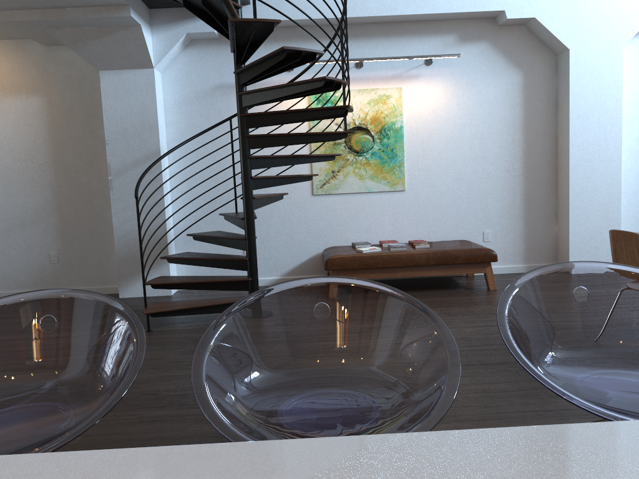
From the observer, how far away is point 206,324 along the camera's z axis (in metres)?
4.95

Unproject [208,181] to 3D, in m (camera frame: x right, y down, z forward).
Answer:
(-1.31, -0.69, 6.52)

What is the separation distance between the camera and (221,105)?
643 centimetres

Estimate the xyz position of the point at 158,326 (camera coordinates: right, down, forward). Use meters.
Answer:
(-1.44, 0.78, 4.97)

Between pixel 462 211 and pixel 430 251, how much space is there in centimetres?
109

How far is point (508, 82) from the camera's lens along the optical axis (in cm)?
646

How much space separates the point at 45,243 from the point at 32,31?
7.78 ft

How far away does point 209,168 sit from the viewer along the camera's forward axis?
21.3ft

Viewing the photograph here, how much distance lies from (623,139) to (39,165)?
6875 mm

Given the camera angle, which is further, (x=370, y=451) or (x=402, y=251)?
(x=402, y=251)

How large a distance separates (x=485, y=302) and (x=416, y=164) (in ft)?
6.53

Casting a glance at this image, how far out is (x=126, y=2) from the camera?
523cm

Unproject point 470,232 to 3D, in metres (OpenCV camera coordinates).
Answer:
(1.82, -0.09, 6.65)

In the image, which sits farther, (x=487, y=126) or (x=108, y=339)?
(x=487, y=126)

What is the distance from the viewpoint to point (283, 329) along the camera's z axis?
4.22 feet

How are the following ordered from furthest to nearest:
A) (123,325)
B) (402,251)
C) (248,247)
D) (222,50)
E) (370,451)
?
1. (222,50)
2. (402,251)
3. (248,247)
4. (123,325)
5. (370,451)

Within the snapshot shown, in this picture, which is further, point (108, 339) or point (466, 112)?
point (466, 112)

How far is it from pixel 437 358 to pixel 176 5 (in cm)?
582

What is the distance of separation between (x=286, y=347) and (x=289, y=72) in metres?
5.57

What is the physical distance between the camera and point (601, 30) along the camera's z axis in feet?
20.1

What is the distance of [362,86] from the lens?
6.43 m

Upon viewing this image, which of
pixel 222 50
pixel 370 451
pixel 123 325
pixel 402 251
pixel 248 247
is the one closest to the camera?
pixel 370 451

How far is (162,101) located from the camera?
637 centimetres
